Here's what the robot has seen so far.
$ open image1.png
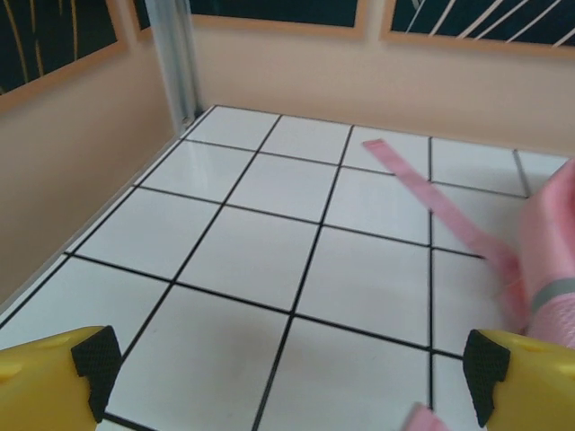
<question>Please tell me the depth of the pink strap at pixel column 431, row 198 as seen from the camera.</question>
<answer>36.5 centimetres.</answer>
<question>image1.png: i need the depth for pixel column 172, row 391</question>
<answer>22.4 centimetres.</answer>
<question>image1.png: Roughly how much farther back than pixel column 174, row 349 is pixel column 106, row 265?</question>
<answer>5.5 centimetres.</answer>
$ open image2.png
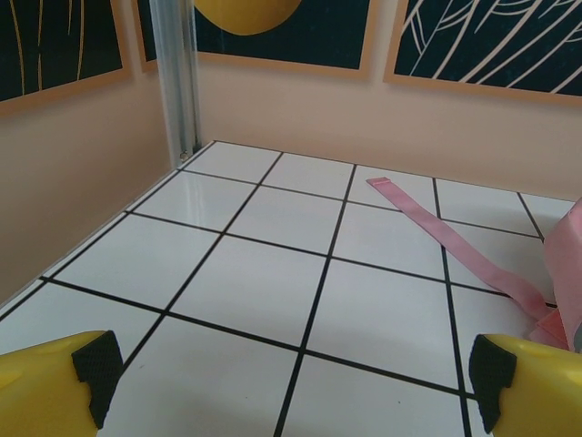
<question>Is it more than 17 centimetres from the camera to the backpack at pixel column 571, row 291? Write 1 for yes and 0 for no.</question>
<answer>1</answer>
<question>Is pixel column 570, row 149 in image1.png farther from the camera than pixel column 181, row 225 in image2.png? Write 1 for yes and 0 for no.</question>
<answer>1</answer>
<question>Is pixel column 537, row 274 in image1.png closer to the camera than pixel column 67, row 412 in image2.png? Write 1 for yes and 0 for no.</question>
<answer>0</answer>
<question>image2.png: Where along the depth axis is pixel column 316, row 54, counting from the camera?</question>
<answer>44.2 centimetres.</answer>
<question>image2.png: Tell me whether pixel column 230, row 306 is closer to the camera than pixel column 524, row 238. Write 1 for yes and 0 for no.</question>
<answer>1</answer>
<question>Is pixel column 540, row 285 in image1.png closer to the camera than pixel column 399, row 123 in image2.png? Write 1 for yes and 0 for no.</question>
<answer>1</answer>
